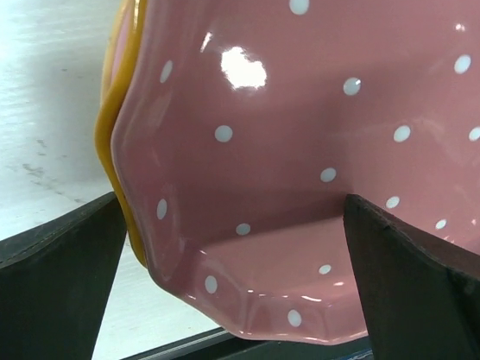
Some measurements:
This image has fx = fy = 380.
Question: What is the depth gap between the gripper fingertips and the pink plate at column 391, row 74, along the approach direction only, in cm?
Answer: Projected onto the approach axis, the distance from the fingertips to the pink plate at column 391, row 74 comes to 2.4 centimetres.

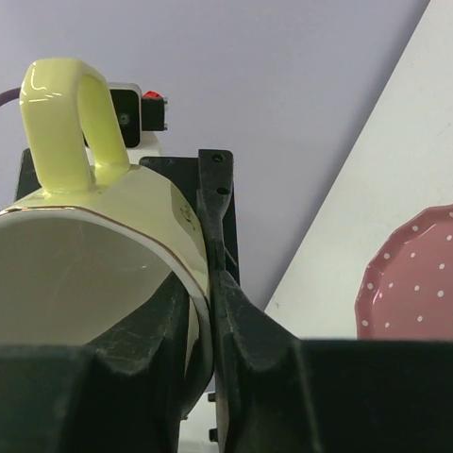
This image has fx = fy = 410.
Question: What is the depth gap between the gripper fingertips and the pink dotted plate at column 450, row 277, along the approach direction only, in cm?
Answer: Projected onto the approach axis, the distance from the fingertips to the pink dotted plate at column 450, row 277 comes to 14.0 centimetres.

